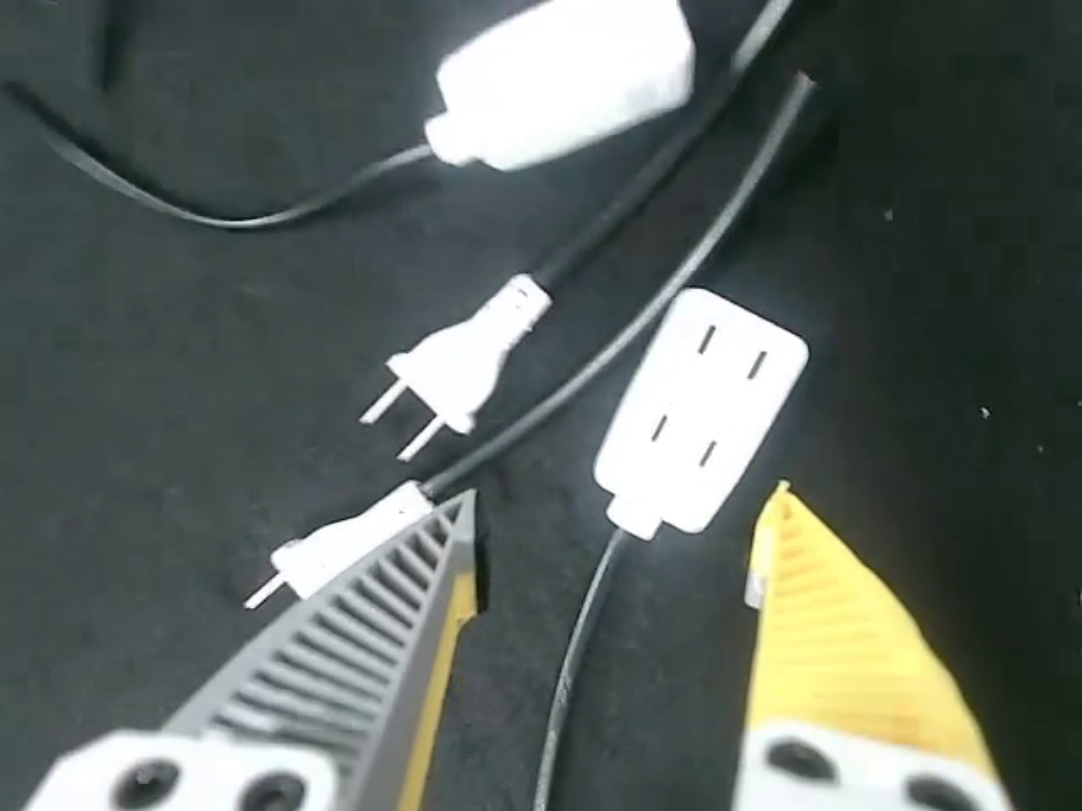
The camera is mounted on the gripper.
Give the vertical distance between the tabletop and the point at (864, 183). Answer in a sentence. It's 0 millimeters up.
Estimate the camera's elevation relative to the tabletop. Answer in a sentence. It's 183 millimeters up.
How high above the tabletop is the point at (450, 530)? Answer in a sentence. It's 68 millimeters up.
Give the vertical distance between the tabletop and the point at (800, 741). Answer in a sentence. It's 108 millimeters up.
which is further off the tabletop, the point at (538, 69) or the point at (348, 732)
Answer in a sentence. The point at (348, 732) is higher.
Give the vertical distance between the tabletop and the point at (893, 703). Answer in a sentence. It's 98 millimeters up.
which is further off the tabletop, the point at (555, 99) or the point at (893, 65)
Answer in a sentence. The point at (555, 99) is higher.
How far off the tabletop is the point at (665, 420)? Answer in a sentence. It's 19 millimeters up.
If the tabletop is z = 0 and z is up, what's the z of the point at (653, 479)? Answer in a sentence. Its height is 18 millimeters.
